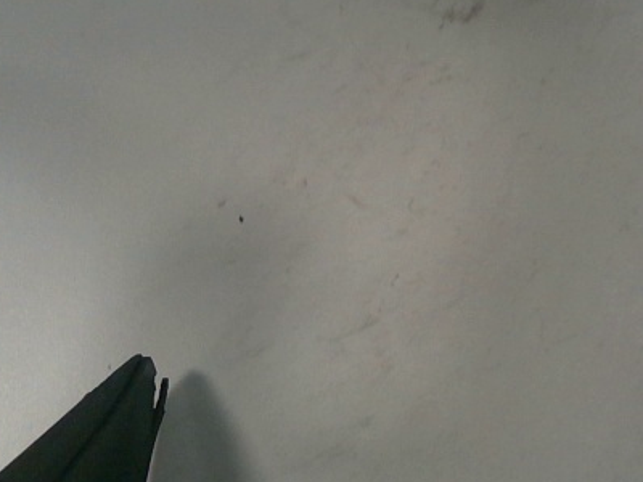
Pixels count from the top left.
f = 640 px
Measured from the camera, pixel (x=510, y=85) is 12.8 centimeters away.
In this image, the depth of pixel (x=50, y=105) is roughly 12.6 centimeters.
Pixel (x=261, y=373) lies at roughly 10.8 centimeters from the camera.
Measured from the camera, pixel (x=352, y=370) is 10.8 centimeters away.
